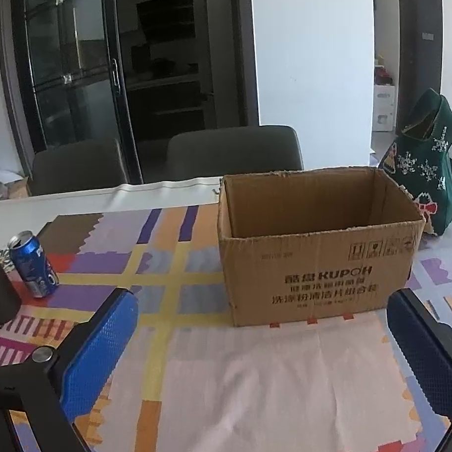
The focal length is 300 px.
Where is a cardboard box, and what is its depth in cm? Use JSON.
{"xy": [318, 249], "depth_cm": 31.0}
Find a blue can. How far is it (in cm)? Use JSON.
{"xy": [33, 265], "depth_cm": 38.2}
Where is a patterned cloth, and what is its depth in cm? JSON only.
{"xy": [266, 387], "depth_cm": 29.7}
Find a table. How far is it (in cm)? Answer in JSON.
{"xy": [19, 209], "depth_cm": 71.8}
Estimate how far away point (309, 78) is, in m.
1.38
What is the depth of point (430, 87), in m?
2.77
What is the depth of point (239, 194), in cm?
43.4
